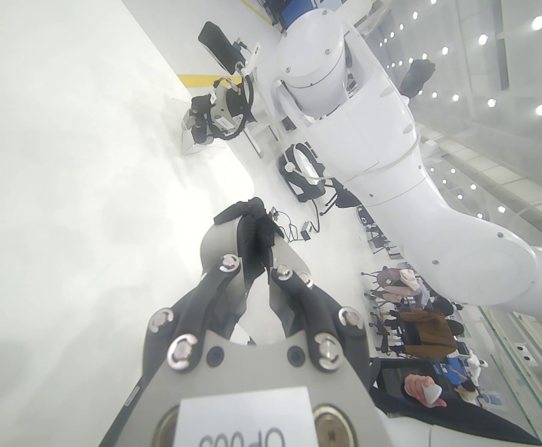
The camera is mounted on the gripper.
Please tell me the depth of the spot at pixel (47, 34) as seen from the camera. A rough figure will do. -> 0.25 metres
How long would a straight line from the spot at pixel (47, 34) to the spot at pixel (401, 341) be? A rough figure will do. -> 4.22 metres
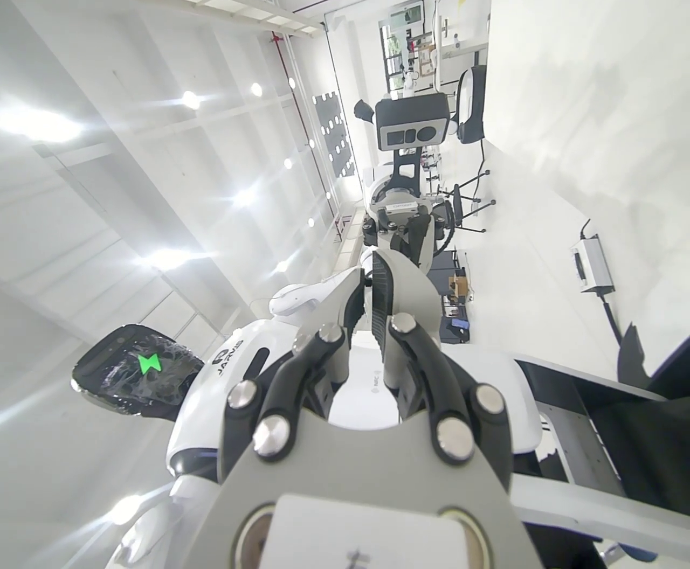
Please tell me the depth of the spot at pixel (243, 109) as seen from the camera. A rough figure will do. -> 5.35 metres
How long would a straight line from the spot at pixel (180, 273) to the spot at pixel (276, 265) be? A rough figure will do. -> 2.07 metres
